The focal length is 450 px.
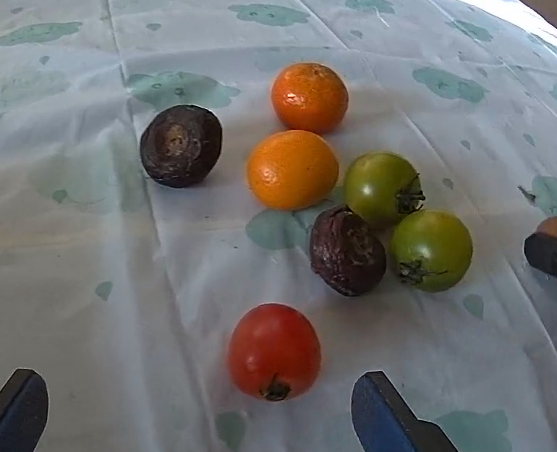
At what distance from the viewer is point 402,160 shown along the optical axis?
194 millimetres

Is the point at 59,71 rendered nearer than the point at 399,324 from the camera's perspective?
No

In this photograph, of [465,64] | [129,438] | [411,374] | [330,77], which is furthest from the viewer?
[465,64]

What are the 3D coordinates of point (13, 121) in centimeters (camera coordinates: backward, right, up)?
(-21.2, -14.5, 6.1)

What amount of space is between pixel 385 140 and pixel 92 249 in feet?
0.563

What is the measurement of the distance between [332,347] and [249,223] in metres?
0.065

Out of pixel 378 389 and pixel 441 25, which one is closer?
pixel 378 389

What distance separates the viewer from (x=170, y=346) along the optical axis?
153 millimetres

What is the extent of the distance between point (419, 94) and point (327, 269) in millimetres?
187

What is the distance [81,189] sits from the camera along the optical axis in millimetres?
192

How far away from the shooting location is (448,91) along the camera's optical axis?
30.8cm

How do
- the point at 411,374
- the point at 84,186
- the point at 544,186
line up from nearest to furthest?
the point at 411,374
the point at 84,186
the point at 544,186

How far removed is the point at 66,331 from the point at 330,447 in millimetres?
106

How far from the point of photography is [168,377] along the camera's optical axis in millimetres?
146

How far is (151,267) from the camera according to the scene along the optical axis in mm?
173

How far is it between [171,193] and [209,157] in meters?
0.025

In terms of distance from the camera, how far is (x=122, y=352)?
0.487ft

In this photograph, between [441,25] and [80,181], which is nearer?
[80,181]

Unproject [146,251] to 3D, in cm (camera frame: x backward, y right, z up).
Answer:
(-17.7, -5.4, -1.0)

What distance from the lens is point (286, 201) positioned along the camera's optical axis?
0.627 feet

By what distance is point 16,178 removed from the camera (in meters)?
0.189

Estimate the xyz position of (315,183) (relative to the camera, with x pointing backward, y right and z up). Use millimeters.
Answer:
(-191, 16, 18)

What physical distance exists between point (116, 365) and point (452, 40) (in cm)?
39.9
